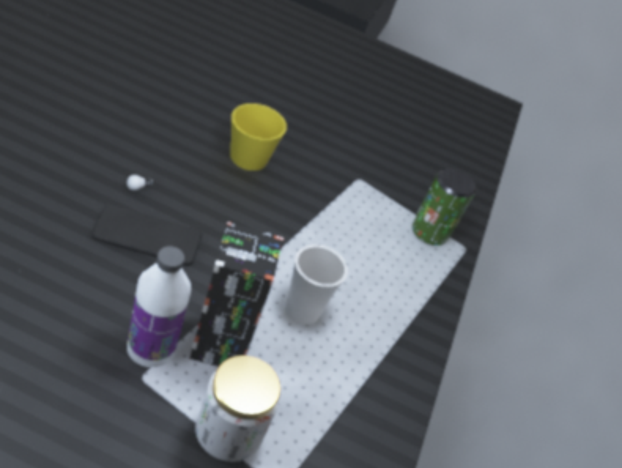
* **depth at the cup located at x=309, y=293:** 104.8 centimetres
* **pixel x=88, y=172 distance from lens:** 120.2 centimetres
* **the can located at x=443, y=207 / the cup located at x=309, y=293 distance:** 30.7 centimetres
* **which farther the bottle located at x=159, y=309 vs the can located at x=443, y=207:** the can
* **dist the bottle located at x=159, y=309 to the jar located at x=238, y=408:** 15.1 centimetres
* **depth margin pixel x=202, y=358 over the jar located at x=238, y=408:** 15.1 centimetres
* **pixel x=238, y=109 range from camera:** 128.4 centimetres
